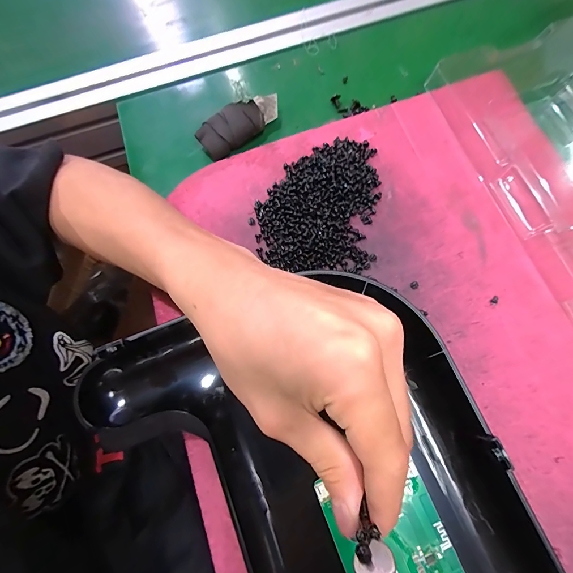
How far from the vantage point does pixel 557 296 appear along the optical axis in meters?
0.227

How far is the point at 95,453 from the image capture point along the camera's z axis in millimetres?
335

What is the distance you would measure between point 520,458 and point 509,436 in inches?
0.51

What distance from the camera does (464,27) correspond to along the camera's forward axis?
0.299 m

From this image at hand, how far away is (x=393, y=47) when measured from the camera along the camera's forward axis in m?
0.301

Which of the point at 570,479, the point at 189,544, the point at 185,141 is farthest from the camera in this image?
the point at 189,544

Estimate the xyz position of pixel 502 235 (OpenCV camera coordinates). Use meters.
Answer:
(0.157, -0.037, 0.240)

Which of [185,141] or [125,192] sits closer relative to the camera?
[125,192]

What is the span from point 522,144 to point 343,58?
170mm

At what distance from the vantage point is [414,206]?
254mm

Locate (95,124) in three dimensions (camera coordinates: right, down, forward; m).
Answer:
(-0.191, -0.162, 0.331)

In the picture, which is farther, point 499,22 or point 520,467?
point 499,22

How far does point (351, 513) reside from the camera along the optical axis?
0.133 m

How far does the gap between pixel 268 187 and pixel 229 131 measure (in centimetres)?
5.9

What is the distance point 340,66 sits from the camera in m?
0.301

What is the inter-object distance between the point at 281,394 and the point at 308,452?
0.030 m

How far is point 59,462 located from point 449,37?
52.2cm

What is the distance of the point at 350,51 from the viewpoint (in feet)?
0.998

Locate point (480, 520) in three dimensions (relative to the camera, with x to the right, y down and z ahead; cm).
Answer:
(11.2, 13.5, 19.1)

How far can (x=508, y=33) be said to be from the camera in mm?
299

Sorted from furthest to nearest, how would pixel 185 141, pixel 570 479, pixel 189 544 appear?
pixel 189 544
pixel 185 141
pixel 570 479
